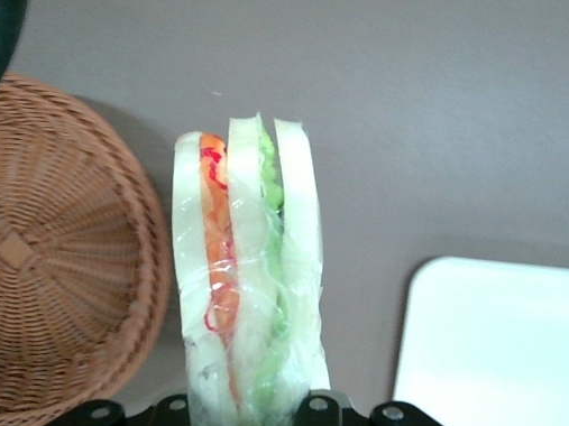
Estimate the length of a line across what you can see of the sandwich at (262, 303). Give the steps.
Actual size ≈ 4.4 cm
Opposite edges: (180, 310), (319, 299)
Apparent size = √((319 − 180)² + (310 − 299)²) = 139 px
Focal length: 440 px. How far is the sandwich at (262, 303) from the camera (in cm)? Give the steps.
Distance from the camera = focal length × actual size / apparent size = 440 × 4.4 / 139 = 13.9 cm
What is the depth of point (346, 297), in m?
0.400
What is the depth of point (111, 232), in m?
0.376
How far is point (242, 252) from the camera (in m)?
0.138
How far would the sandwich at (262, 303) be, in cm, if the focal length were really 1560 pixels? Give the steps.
Distance from the camera = focal length × actual size / apparent size = 1560 × 4.4 / 139 = 49.4 cm
